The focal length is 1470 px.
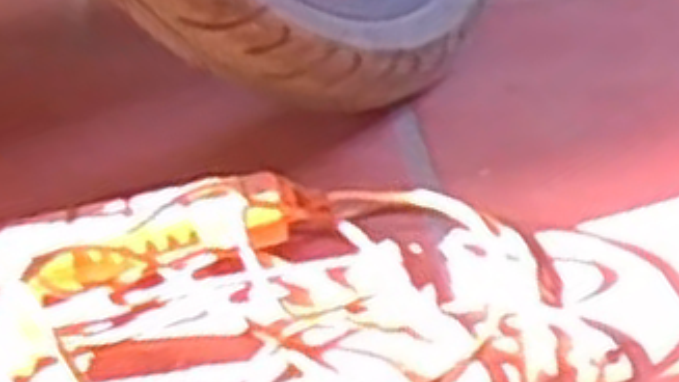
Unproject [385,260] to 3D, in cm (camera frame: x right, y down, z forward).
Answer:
(3.0, 4.5, 95.8)

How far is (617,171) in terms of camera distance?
1.040 metres

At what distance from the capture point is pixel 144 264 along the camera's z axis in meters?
0.932

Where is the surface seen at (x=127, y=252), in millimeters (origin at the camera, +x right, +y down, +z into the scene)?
(-133, 39, 924)

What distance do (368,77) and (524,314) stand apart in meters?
0.245

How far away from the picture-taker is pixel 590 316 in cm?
90.4

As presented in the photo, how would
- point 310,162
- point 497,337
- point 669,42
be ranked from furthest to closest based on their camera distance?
1. point 669,42
2. point 310,162
3. point 497,337

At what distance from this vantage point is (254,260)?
0.959 m

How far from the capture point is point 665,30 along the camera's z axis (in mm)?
1259

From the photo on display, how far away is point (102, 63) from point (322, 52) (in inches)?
16.44

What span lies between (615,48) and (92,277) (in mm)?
516

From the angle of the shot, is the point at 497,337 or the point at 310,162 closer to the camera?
the point at 497,337

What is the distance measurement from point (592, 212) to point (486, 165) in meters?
0.089

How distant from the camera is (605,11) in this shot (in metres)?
1.288

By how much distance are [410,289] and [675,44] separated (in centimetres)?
42.9

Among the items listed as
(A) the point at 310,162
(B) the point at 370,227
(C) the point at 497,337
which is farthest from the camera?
(A) the point at 310,162

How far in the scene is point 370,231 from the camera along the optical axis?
3.295 feet

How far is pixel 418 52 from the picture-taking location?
1117 mm

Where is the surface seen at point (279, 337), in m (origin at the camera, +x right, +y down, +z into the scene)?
(-0.037, 0.089, 0.894)

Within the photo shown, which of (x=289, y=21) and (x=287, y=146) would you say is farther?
(x=287, y=146)

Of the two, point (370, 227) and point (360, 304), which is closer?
point (360, 304)

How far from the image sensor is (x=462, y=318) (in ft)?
2.944

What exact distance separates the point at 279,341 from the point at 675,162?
33.9 cm
